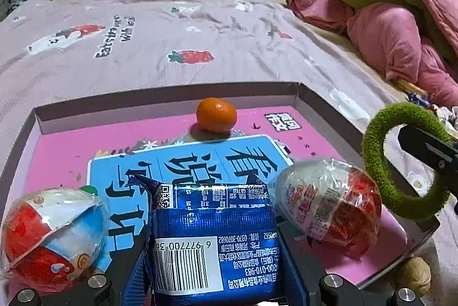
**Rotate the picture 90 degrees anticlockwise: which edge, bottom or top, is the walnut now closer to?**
Top

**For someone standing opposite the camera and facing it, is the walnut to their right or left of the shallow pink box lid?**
Left

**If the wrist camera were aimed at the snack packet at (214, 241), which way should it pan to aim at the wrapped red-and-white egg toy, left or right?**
Left

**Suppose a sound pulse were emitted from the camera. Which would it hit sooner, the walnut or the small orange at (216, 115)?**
The walnut

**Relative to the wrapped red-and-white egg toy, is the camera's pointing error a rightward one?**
Yes

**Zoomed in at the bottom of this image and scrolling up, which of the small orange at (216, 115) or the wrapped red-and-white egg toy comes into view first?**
The wrapped red-and-white egg toy

